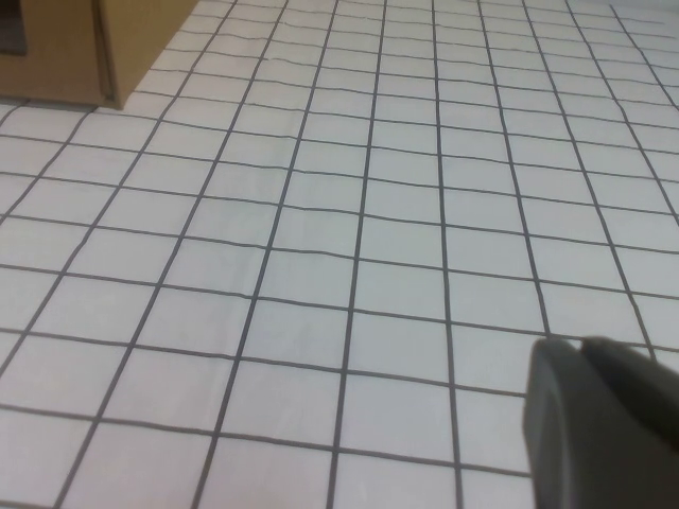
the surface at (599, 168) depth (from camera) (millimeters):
431
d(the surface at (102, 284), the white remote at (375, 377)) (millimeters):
no white remote in view
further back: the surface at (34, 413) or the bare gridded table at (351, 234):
bare gridded table at (351, 234)
